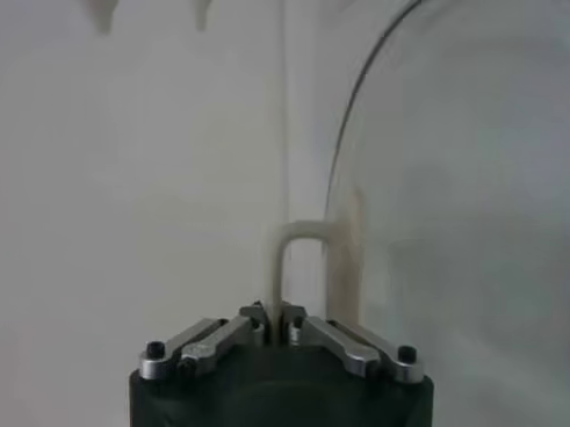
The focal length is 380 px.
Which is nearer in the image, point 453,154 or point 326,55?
point 453,154

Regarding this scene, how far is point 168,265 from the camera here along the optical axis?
0.531 meters

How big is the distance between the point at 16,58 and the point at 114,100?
135 millimetres

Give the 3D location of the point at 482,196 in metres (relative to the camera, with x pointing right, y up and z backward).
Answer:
(0.099, 0.008, -0.201)

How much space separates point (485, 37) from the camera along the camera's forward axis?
19.2 centimetres

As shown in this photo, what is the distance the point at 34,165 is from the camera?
0.491 meters

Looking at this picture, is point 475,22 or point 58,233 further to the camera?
point 58,233

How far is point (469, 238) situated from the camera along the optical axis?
0.691 ft

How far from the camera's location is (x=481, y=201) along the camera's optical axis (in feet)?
0.662

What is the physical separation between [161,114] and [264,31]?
0.587 ft

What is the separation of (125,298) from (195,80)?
0.320 m

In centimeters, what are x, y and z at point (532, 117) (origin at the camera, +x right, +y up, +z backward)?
(10.5, 4.1, -17.0)

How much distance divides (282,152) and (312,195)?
0.114 metres

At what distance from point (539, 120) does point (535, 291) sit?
0.074 metres

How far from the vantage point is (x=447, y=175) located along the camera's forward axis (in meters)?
0.224

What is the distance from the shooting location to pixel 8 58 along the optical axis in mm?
472

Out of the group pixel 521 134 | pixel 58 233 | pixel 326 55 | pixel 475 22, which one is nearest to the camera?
pixel 521 134

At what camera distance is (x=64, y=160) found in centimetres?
49.6

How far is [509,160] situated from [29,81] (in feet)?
1.815

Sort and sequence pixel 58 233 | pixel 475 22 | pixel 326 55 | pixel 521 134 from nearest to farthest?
pixel 521 134 → pixel 475 22 → pixel 326 55 → pixel 58 233

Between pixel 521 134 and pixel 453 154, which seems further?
pixel 453 154

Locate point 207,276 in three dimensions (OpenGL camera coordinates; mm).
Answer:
(-112, -91, -541)

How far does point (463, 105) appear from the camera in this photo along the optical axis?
209 mm
